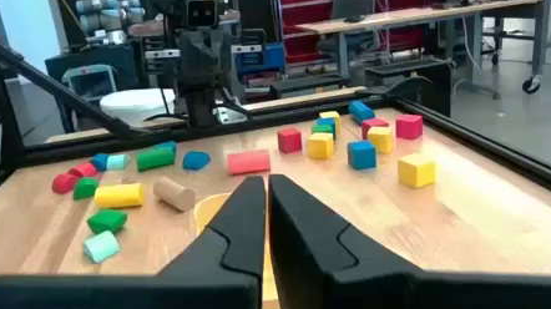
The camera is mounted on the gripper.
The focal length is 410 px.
### I want a half-size crop that excludes the green cube at (107,219). Which half do I discard, left or right?
left

### Splitting the image with a vertical line between the yellow block at (415,165) and the green cube at (107,219), is the green cube at (107,219) in the left or right part?
left

### Trimming the picture strip by strip from its top, does the yellow block at (415,165) survive longer than the green cube at (107,219)?
no

### If the image gets a direction arrow showing which way the yellow block at (415,165) must move to reach the gripper, does it point right or left?
left

### If you swept your eyes down from the top edge of the picture, which of the yellow block at (415,165) or the green cube at (107,219) would you come to first?
the yellow block

